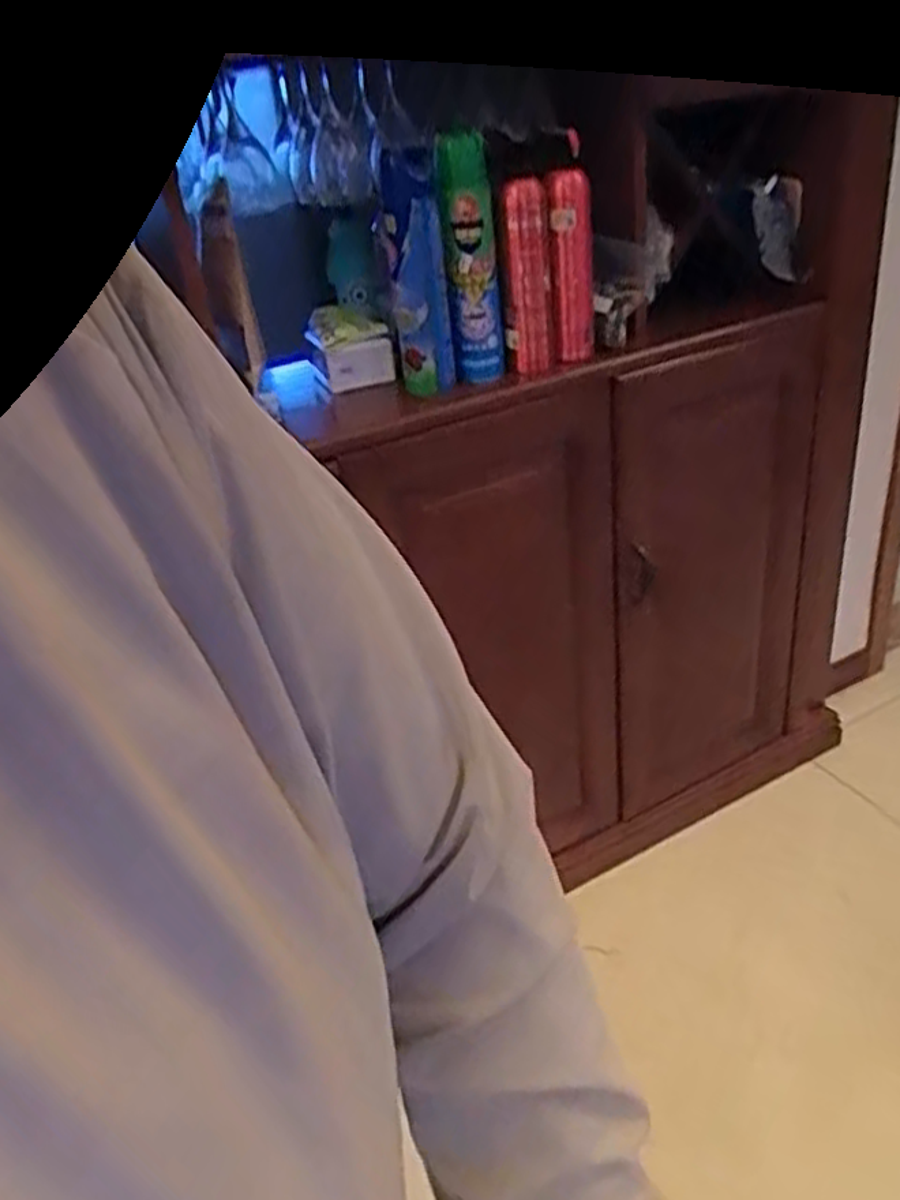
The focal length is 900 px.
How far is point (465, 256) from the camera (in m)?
1.039
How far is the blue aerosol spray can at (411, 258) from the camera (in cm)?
105.2
